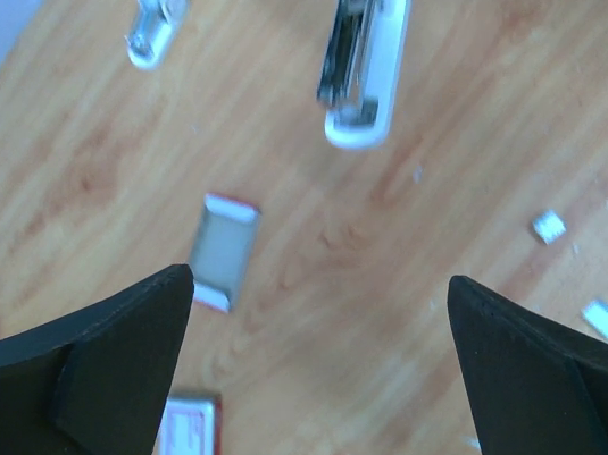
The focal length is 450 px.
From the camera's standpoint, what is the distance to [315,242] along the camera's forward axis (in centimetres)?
28.7

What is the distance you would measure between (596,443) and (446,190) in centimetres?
21.1

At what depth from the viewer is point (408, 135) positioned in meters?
0.276

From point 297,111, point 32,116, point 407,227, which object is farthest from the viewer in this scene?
point 32,116

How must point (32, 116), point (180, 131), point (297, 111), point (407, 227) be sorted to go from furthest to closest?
point (32, 116)
point (180, 131)
point (297, 111)
point (407, 227)

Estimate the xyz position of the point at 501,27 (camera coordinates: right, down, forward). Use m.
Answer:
(0.121, -0.123, 0.265)

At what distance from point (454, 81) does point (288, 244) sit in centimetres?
14.7

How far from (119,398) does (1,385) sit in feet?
0.130

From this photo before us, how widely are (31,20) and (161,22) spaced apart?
14.6cm

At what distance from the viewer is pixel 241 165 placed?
310 mm

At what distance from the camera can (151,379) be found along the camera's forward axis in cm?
11.8

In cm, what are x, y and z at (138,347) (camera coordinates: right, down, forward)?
(-4.0, 2.9, 10.9)

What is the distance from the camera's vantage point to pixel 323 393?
0.901 feet

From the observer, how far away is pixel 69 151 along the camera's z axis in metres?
0.359

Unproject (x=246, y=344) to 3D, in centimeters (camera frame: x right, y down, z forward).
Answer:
(-3.8, 7.7, 29.4)

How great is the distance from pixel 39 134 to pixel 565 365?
16.13 inches

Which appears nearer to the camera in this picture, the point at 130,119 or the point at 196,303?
the point at 196,303

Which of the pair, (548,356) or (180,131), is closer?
(548,356)

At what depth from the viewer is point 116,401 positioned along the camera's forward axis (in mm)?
99

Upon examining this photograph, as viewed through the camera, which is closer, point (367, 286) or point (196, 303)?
point (367, 286)

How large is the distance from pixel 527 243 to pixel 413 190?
72 mm

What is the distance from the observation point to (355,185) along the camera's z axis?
0.283 meters

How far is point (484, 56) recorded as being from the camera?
0.267 meters
